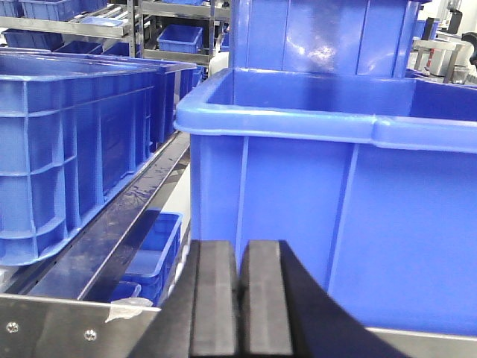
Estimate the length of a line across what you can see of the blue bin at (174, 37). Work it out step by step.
Real size ≈ 31.9 cm
Edge pixels: (159, 36), (202, 40)
Size in pixels = √((202 - 159)² + (40 - 36)²) = 43 px
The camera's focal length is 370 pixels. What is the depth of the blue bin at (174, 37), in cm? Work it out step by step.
Distance from the camera = focal length × real size / size in pixels = 370 × 31.9 / 43 = 274.5 cm
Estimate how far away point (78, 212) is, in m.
0.374
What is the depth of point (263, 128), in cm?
21.9
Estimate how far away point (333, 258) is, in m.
0.251
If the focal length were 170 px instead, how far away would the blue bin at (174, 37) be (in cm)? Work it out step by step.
Distance from the camera = focal length × real size / size in pixels = 170 × 31.9 / 43 = 126.1 cm
